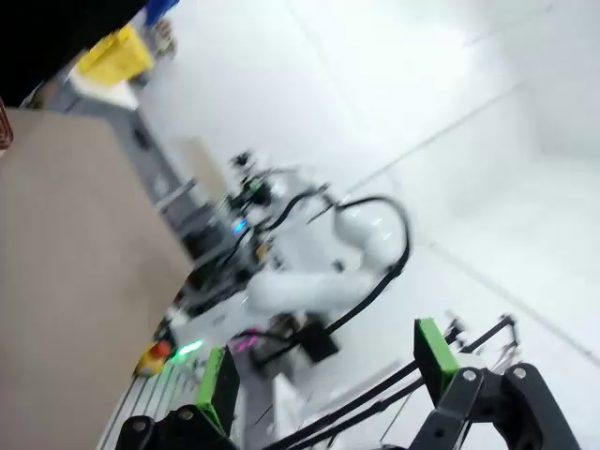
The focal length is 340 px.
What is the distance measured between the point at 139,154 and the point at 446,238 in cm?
412.4

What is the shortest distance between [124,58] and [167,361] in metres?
1.034

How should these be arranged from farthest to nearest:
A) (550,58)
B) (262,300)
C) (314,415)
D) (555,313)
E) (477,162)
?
1. (477,162)
2. (550,58)
3. (555,313)
4. (314,415)
5. (262,300)

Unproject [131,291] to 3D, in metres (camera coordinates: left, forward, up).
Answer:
(0.377, 0.682, -0.134)

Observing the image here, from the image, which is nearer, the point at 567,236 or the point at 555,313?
the point at 555,313

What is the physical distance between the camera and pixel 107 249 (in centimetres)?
66.5

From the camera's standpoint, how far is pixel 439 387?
0.114 m

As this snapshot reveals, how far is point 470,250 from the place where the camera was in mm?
3751

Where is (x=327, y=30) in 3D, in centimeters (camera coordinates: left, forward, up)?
(-34.7, 392.9, 263.5)

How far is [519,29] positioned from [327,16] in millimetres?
2689

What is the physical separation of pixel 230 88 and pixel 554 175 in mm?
4598

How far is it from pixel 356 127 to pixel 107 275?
416.1 centimetres

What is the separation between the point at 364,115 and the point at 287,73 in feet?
3.815

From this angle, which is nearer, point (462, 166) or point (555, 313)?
point (555, 313)

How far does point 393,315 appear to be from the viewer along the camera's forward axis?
3698 millimetres

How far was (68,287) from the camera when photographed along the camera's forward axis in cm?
48.9

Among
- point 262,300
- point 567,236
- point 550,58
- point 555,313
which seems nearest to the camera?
point 262,300

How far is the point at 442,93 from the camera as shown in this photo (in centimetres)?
414.8

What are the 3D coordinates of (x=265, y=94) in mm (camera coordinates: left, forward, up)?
(470, 4231, 1803)

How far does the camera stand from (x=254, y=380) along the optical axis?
320.1 centimetres

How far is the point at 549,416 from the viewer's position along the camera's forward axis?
7.4cm

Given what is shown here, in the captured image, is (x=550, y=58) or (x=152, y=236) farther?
(x=550, y=58)

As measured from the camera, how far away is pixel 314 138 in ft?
14.438
